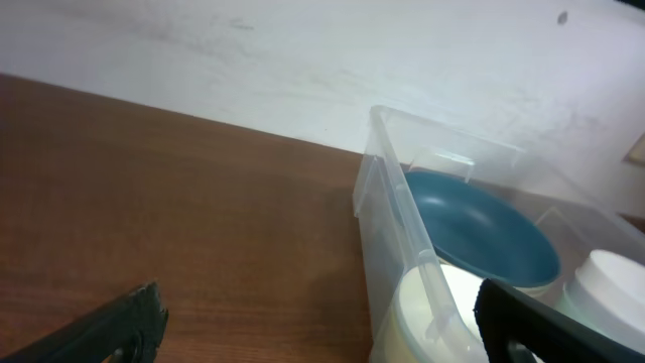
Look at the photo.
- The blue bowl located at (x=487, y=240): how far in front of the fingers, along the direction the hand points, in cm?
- Approximately 29.5 centimeters.
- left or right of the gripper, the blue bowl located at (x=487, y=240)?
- Right.
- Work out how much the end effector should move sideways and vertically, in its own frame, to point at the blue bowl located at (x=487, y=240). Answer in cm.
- 22.4 centimeters to the right, 19.5 centimeters down.
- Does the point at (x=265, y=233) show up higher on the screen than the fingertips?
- Yes.
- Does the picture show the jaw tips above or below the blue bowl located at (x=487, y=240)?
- Below.
